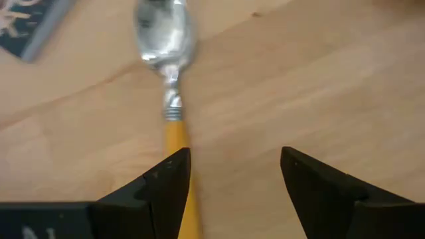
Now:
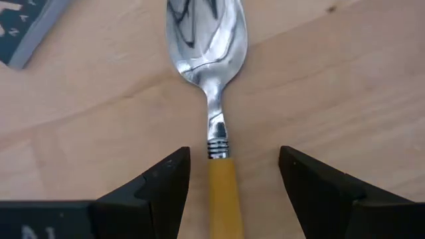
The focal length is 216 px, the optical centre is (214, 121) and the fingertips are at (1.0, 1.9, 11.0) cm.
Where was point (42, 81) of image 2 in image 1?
[45, 71]
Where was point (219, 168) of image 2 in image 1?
[173, 127]
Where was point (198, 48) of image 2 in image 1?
[159, 42]
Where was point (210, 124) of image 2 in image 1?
[167, 97]
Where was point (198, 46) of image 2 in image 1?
[159, 41]
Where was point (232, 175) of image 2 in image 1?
[183, 132]
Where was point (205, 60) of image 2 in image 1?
[164, 52]
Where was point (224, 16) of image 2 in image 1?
[177, 20]
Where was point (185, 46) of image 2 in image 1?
[150, 40]
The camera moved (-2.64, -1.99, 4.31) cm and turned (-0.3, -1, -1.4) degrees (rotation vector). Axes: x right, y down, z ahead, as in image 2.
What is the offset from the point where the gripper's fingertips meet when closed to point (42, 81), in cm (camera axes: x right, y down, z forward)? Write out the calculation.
Match in image 1: (45, 71)
Lens distortion: small
Without the rotation = (45, 71) rotated by (0.3, 1, 1.4) degrees = (52, 66)
Disparity in y = 66 - 81 = -15 px
Pixels from centre = 66 - 121 = -55 px
Depth = (focal length × move down - pixels from centre × move ahead) / disparity = (216 × (-1.99) - (-55) × 4.31) / (-15) = (-429.84 - (-237.05)) / (-15) = -192.79 / (-15) = 12.9 cm
Right of the camera = (x - centre x) × depth / focal length = (42 - 214) × 12.9 / 216 = -10.3 cm
Down from the camera = (y - centre y) × depth / focal length = (81 - 121) × 12.9 / 216 = -2.4 cm
Offset = (right, down, depth) - fingertips = (-10.3, -2.4, 12.9) - (1.0, 1.9, 11.0) = (-11.3, -4.3, 1.9) cm
Between the fingers? no
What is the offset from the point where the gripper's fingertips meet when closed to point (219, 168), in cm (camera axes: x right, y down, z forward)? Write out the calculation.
Match in image 1: (173, 127)
Lens distortion: small
Without the rotation = (173, 127) rotated by (0.3, 1, 1.4) degrees = (177, 125)
Disparity in y = 125 - 168 = -43 px
Pixels from centre = 125 - 121 = 4 px
Depth = (focal length × move down - pixels from centre × move ahead) / disparity = (216 × (-1.99) - 4 × 4.31) / (-43) = (-429.84 - 17.24) / (-43) = -447.08 / (-43) = 10.4 cm
Right of the camera = (x - centre x) × depth / focal length = (219 - 214) × 10.4 / 216 = 0.2 cm
Down from the camera = (y - centre y) × depth / focal length = (168 - 121) × 10.4 / 216 = 2.3 cm
Offset = (right, down, depth) - fingertips = (0.2, 2.3, 10.4) - (1.0, 1.9, 11.0) = (-0.8, 0.4, -0.6) cm
Between the fingers? yes
